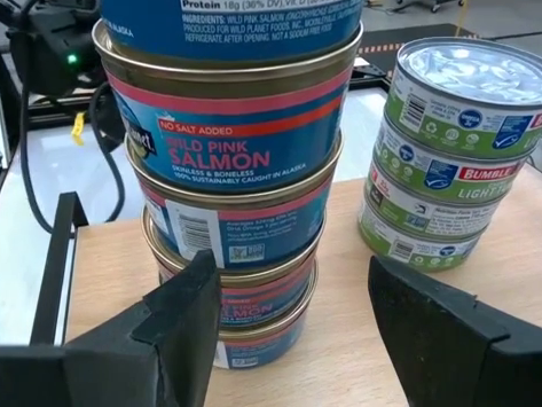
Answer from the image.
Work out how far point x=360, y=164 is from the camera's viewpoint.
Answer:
0.612 metres
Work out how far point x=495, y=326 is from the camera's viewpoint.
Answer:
0.063 metres
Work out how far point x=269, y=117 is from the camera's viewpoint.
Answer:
0.101 metres
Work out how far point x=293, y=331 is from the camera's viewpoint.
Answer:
0.195 metres
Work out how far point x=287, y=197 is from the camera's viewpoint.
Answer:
0.124 metres
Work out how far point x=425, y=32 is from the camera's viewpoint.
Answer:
3.834 metres
